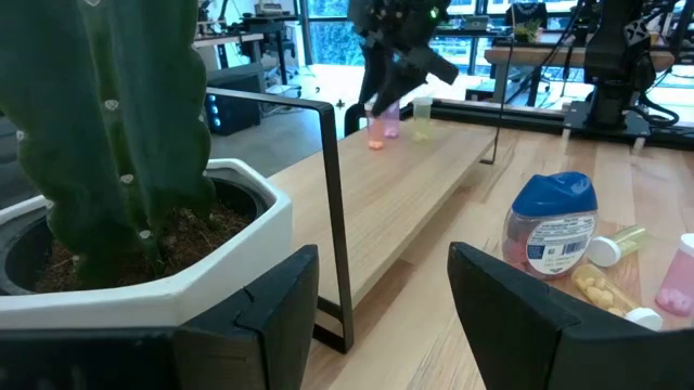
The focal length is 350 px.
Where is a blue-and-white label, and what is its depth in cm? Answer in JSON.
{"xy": [557, 239], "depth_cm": 28.8}
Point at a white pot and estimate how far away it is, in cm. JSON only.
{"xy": [163, 302], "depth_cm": 11.7}
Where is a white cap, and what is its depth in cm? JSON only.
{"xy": [646, 317], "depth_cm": 24.3}
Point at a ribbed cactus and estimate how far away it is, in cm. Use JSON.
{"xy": [102, 69], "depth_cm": 11.1}
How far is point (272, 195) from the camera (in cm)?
18.1
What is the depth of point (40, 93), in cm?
11.9
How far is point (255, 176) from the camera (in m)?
0.20
